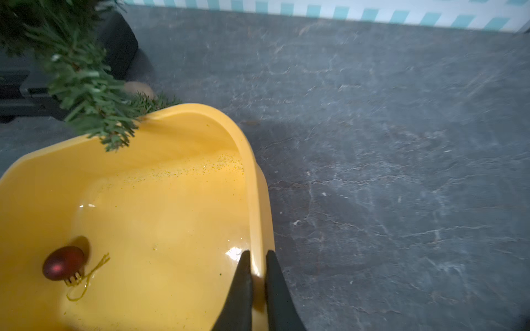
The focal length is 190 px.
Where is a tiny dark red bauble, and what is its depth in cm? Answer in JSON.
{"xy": [65, 261], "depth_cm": 17.8}
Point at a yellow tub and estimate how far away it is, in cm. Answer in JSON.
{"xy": [164, 203], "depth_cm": 18.2}
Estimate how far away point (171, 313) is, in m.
0.154
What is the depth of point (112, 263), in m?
0.184
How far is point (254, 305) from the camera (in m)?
0.074
